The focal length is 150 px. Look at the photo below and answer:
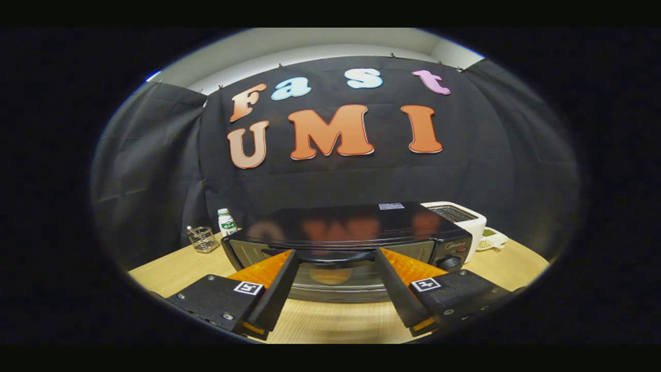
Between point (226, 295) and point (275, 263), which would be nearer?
point (226, 295)

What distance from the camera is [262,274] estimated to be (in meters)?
0.10

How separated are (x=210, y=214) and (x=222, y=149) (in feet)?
1.46

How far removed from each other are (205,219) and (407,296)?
1.05 m

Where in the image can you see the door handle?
[330, 254]

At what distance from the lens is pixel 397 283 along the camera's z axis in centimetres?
8.3

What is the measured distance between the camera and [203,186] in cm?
67.4

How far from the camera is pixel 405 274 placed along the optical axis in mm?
90

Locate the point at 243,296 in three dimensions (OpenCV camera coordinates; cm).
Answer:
(-4.7, 5.0, 6.4)

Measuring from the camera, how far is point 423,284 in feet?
0.22

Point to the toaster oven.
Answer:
(351, 243)

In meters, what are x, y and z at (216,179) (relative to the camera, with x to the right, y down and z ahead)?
(-0.694, -0.219, 0.721)

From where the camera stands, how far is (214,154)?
0.67 meters

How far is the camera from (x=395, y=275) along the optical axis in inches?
3.62

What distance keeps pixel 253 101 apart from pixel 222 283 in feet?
3.32

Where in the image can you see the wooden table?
(175, 271)

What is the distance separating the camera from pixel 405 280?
8.2 centimetres

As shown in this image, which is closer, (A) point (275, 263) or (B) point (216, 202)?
(A) point (275, 263)

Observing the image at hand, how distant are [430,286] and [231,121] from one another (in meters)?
1.10
